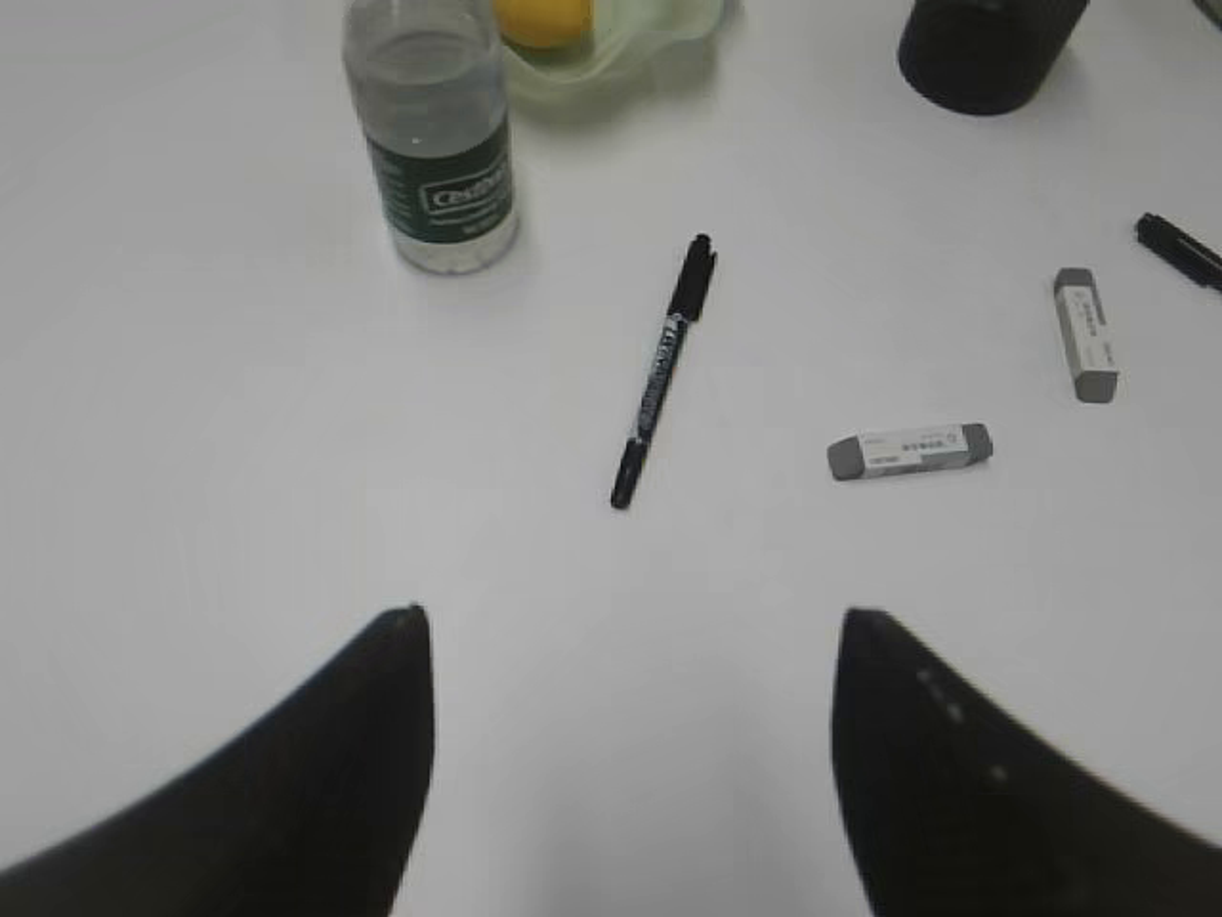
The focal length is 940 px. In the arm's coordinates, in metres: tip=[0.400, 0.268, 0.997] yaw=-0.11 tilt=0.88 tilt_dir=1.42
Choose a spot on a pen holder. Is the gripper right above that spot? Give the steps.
Pen holder: at (974, 56)
Going straight down, the gripper lands at: (586, 850)
Gap right in the image ≈ 0.184 m
Gap up in the image ≈ 0.356 m
Image right, in the arm's axes = (cos(yaw), sin(yaw)) = (cos(-0.11), sin(-0.11)) = (0.994, -0.110)
Image up, in the arm's axes = (-sin(yaw), cos(yaw)) = (0.110, 0.994)
Move = gap right × image right + gap up × image up = 0.184 × (0.994, -0.110) + 0.356 × (0.110, 0.994) = (0.222, 0.334) m
Target = tip + move = (0.400, 0.268) + (0.222, 0.334) = (0.622, 0.602) m
Distance to move = √(0.222² + 0.334²) = 0.401 m
Lined up (within 0.02 m)? 0.401 ≥ 0.02, so no
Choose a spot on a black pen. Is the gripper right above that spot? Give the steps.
Black pen: at (684, 310)
Going straight down, the gripper lands at: (586, 850)
Gap right in the image ≈ 0.039 m
Gap up in the image ≈ 0.217 m
Image right, in the arm's axes = (cos(yaw), sin(yaw)) = (cos(-0.11), sin(-0.11)) = (0.994, -0.110)
Image up, in the arm's axes = (-sin(yaw), cos(yaw)) = (0.110, 0.994)
Move = gap right × image right + gap up × image up = 0.039 × (0.994, -0.110) + 0.217 × (0.110, 0.994) = (0.063, 0.211) m
Target = tip + move = (0.400, 0.268) + (0.063, 0.211) = (0.463, 0.479) m
Distance to move = √(0.063² + 0.211²) = 0.220 m
Lined up (within 0.02 m)? 0.220 ≥ 0.02, so no
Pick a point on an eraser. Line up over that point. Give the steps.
Eraser: at (1079, 306)
Going straight down, the gripper lands at: (586, 850)
Gap right in the image ≈ 0.216 m
Gap up in the image ≈ 0.223 m
Image right, in the arm's axes = (cos(yaw), sin(yaw)) = (cos(-0.11), sin(-0.11)) = (0.994, -0.110)
Image up, in the arm's axes = (-sin(yaw), cos(yaw)) = (0.110, 0.994)
Move = gap right × image right + gap up × image up = 0.216 × (0.994, -0.110) + 0.223 × (0.110, 0.994) = (0.239, 0.198) m
Target = tip + move = (0.400, 0.268) + (0.239, 0.198) = (0.639, 0.466) m
Distance to move = √(0.239² + 0.198²) = 0.310 m
Lined up before moving (within 0.02 m)? 0.310 ≥ 0.02, so no
